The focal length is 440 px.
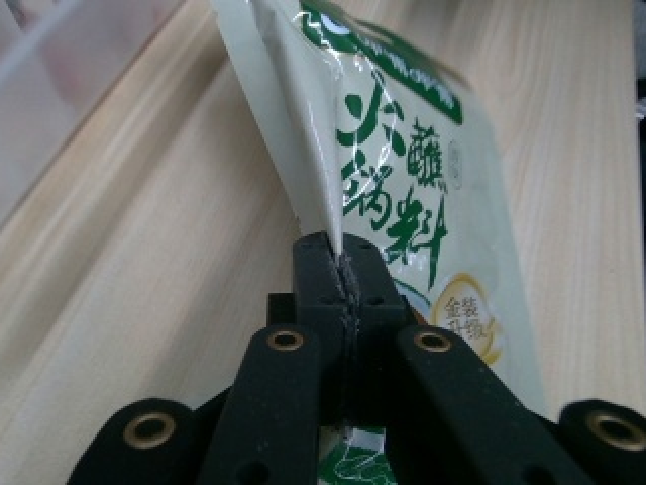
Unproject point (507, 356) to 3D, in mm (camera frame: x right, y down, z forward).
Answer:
(62, 39, 153)

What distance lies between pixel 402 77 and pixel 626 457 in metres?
0.106

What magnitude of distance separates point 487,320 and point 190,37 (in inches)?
6.25

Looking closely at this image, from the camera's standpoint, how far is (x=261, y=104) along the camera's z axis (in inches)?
4.28

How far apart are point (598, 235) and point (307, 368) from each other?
0.550ft

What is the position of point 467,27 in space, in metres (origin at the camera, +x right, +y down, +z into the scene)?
(0.071, -0.107, 0.222)

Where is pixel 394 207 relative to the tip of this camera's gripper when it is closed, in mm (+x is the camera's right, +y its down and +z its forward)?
(17, -17, 2)

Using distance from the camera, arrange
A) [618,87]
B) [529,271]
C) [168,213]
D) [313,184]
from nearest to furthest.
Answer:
[313,184]
[168,213]
[529,271]
[618,87]

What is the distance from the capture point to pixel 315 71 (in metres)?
0.103

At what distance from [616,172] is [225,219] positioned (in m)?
0.174

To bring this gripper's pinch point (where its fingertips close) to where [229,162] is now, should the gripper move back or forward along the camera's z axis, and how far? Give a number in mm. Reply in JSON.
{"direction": "forward", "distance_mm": 44}

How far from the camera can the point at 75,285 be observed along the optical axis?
0.128 metres

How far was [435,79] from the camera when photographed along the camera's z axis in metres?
0.151

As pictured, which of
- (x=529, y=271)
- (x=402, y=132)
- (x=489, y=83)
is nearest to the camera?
(x=402, y=132)

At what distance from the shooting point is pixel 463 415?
5.7 centimetres

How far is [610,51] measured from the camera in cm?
24.0

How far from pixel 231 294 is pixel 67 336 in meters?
0.049

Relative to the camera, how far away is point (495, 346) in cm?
15.1

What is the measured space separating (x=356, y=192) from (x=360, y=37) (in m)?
0.046

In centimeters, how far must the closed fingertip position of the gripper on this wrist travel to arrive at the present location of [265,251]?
4.0

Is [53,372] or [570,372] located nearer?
[53,372]

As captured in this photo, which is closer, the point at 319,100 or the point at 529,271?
the point at 319,100

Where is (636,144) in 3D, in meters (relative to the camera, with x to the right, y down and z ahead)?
(0.146, -0.046, 0.214)

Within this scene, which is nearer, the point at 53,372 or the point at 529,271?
the point at 53,372

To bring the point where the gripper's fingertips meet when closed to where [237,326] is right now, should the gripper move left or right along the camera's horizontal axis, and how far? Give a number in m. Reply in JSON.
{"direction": "left", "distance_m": 0.029}

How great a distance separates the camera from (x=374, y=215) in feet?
0.363

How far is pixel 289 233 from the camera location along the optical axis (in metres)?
0.153
